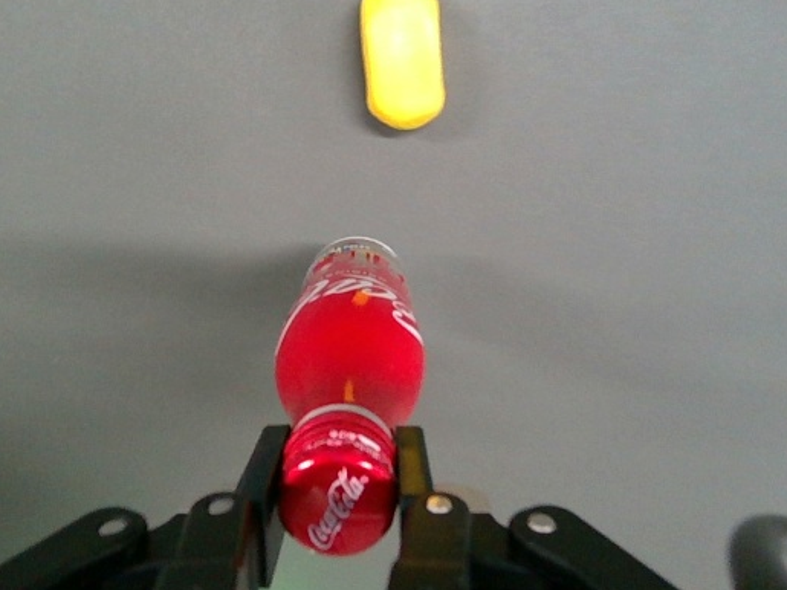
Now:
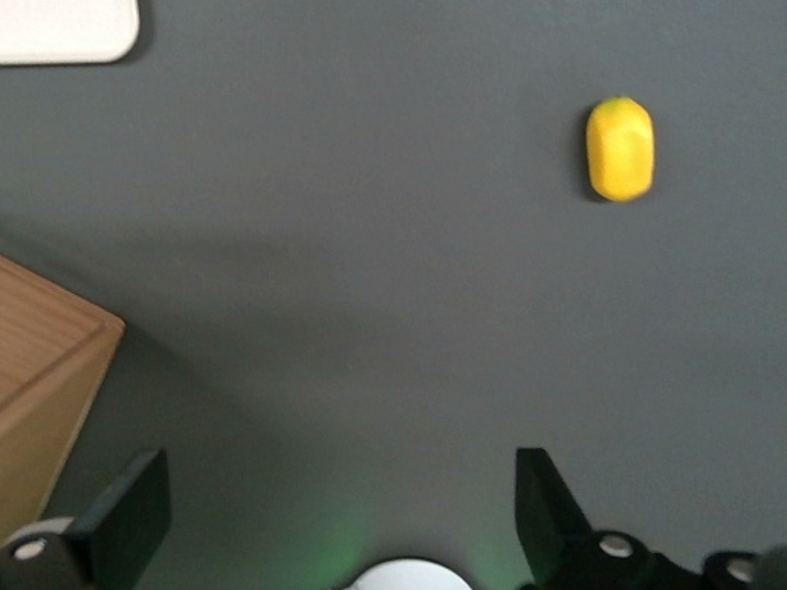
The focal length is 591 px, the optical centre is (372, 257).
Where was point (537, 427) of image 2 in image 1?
hidden
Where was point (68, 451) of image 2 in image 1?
out of view
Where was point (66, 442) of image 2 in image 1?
out of view
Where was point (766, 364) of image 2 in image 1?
[615, 366]
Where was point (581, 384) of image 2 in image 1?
hidden
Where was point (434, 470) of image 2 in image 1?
[185, 506]
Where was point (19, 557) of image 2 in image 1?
on the gripper
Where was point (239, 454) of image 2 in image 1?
out of view
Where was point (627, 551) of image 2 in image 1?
on the gripper
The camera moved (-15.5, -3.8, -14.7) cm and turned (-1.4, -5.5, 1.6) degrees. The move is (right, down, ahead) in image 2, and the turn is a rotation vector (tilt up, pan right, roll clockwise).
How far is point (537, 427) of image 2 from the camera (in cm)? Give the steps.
In image 1: hidden, so can't triangulate
Depth: about 58.0 cm
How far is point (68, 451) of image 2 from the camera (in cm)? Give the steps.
In image 1: out of view, so can't triangulate
Depth: about 60.6 cm
